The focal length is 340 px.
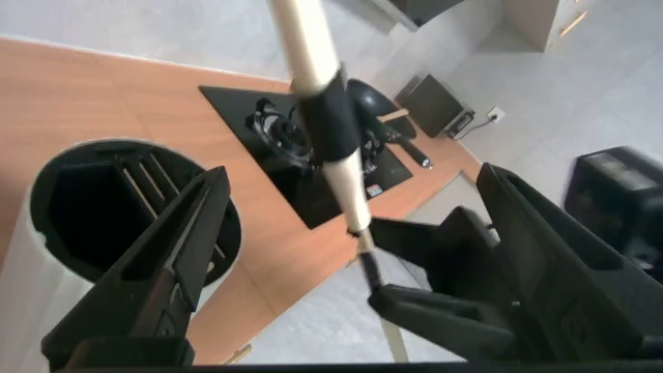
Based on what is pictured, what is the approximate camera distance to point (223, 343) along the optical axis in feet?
1.36

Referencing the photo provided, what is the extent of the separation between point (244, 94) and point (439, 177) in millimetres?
865

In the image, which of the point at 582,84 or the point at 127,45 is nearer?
the point at 127,45

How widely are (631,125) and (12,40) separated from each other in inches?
84.22

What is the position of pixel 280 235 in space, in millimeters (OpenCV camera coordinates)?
(-90, 81, 614)

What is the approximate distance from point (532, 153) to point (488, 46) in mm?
631

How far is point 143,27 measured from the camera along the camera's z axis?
0.66 m

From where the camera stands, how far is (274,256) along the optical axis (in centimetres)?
57.1

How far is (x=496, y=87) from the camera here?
1.81 m

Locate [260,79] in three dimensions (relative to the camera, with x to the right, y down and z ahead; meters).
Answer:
(-0.204, -0.333, 0.988)

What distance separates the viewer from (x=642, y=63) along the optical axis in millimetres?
1444

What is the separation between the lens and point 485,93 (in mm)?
1847

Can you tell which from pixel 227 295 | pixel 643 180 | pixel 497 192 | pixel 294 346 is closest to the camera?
pixel 497 192

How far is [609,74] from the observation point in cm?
154.1

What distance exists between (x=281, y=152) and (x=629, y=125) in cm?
170.5

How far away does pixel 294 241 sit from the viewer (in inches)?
24.87

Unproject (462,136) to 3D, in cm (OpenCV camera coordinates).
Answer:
(75.5, -31.3, 188.1)

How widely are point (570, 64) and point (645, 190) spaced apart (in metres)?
1.95

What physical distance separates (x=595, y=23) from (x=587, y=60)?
0.17 meters

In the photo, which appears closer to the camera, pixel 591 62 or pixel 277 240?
pixel 277 240

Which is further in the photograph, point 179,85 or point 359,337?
point 359,337

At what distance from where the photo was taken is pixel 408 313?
0.470 ft

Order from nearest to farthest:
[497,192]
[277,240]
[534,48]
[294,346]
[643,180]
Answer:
[497,192] → [643,180] → [277,240] → [294,346] → [534,48]
